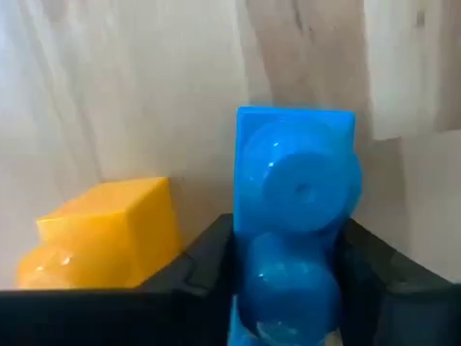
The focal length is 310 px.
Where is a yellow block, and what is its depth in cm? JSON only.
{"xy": [109, 234], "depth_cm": 8.9}
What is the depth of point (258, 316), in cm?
7.6
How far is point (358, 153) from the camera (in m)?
0.120
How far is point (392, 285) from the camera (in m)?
0.061
